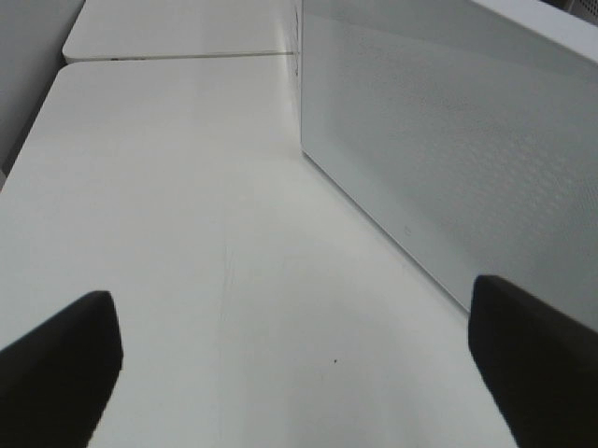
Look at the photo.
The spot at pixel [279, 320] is 0.0 centimeters above the table.
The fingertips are 27.0 centimeters off the table.
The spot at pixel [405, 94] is 16.9 centimeters above the table.
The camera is 38.2 centimeters above the table.
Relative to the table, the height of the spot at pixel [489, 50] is 23.3 centimeters.
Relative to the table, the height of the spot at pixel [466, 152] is 15.8 centimeters.
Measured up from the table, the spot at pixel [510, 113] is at 20.4 centimeters.
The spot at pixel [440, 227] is 7.5 centimeters above the table.
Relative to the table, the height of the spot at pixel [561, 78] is 23.9 centimeters.
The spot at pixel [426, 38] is 21.8 centimeters above the table.
